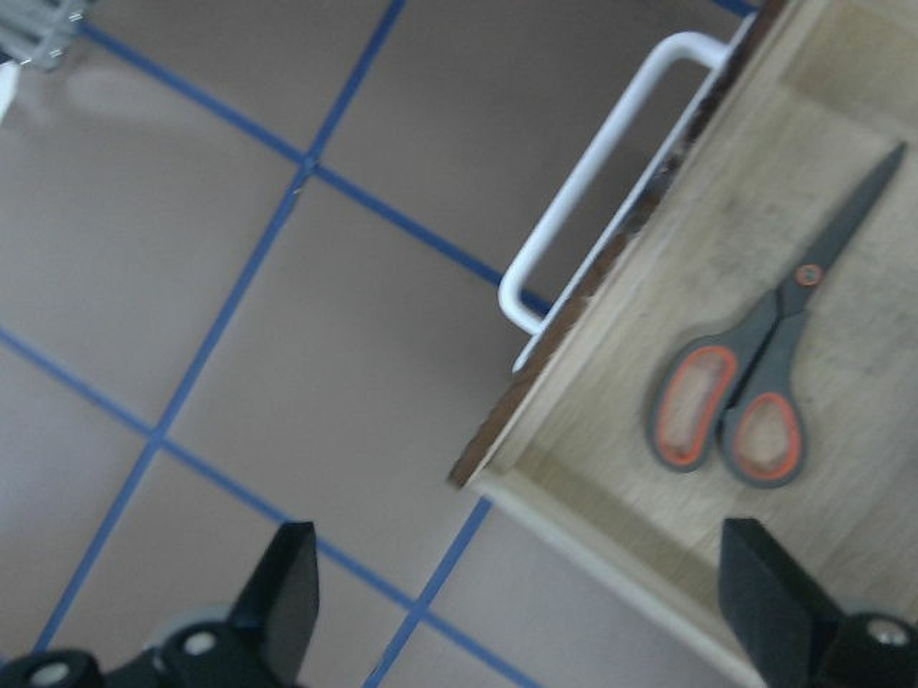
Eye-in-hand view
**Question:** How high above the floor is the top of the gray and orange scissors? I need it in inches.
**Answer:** 4.9

